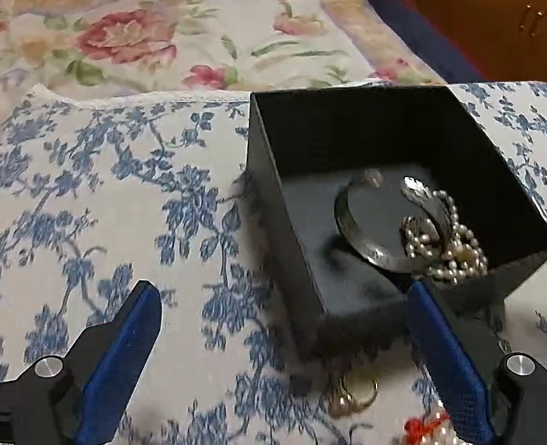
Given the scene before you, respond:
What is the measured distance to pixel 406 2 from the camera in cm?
112.1

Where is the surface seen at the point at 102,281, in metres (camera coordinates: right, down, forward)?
(-0.089, 0.032, 0.196)

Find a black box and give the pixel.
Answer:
(280,161)

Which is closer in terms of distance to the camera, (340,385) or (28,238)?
(340,385)

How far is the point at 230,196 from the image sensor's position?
236 millimetres

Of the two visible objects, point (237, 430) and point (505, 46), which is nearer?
point (237, 430)

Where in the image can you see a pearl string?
[450,246]

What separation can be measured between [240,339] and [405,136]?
162mm

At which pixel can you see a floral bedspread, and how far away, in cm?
(169, 44), 84.9 cm

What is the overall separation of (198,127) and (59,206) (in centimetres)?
10.9

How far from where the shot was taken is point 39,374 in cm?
7.1

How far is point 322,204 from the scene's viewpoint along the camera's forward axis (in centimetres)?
23.9

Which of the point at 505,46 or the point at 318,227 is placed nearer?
the point at 318,227

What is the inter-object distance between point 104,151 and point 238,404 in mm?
180

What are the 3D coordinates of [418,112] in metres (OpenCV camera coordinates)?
(0.092, -0.068, 0.236)

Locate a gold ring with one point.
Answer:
(349, 402)

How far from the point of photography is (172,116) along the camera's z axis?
27.3 centimetres

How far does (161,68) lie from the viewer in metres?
0.779

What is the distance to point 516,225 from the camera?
18.8 cm

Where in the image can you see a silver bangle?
[365, 243]

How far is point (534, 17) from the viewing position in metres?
1.092

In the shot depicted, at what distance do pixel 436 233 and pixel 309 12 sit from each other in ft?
3.215
